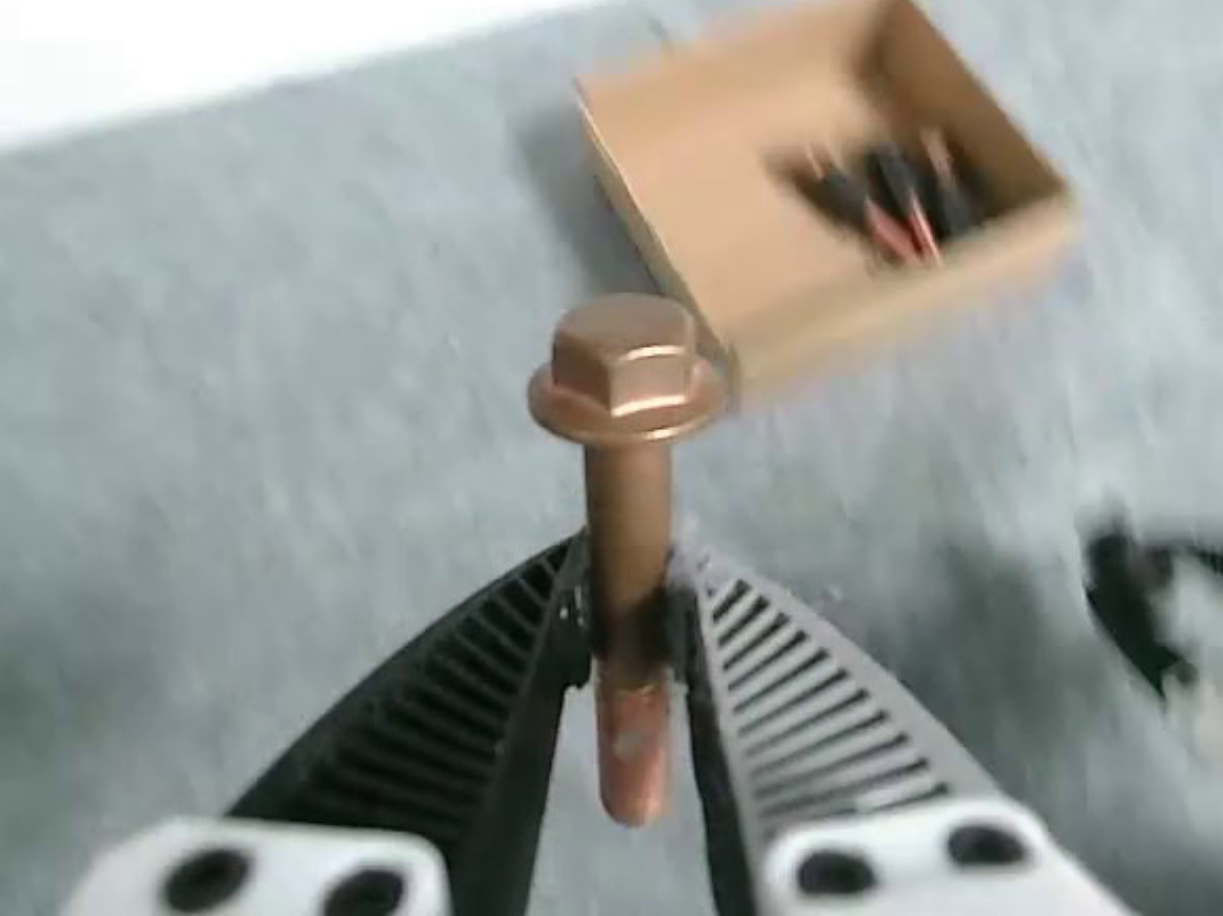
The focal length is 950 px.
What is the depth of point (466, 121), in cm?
46.5
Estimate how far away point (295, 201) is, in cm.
44.9
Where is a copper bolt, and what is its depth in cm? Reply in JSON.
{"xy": [626, 388], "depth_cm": 10.0}
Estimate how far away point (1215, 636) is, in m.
0.336
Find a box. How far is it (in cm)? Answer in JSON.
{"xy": [851, 68], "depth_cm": 46.0}
